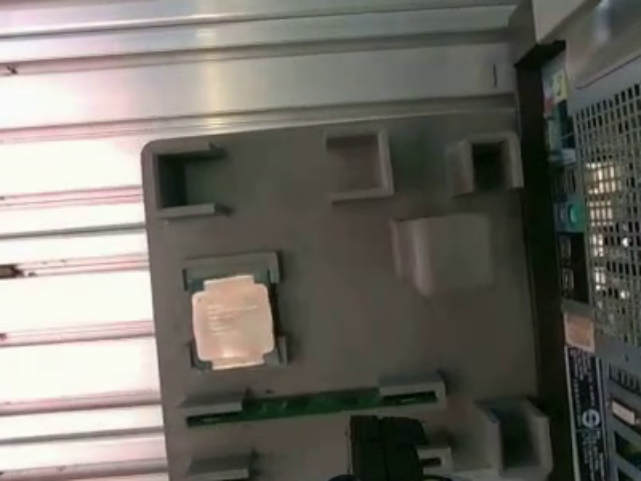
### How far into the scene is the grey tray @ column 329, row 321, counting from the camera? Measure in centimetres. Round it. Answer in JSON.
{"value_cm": 37}

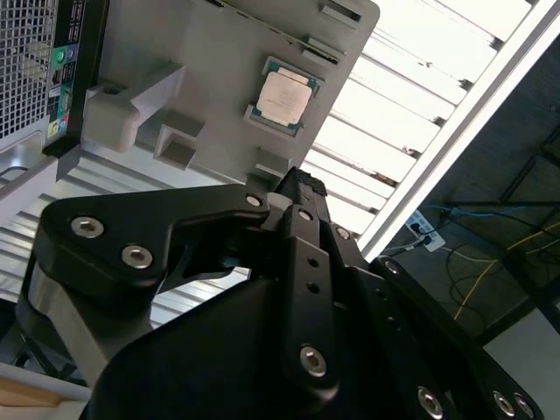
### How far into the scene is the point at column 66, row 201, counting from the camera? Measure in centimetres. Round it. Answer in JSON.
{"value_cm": 8}

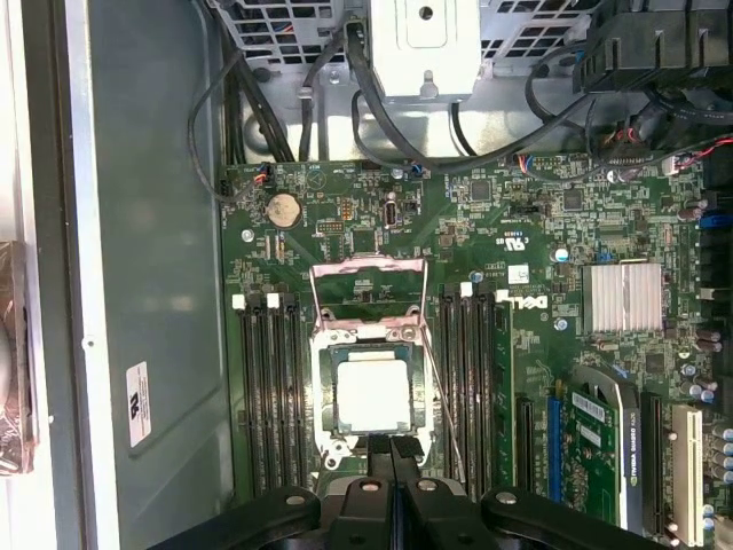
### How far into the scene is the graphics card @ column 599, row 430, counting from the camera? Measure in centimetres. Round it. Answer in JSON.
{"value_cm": 24}

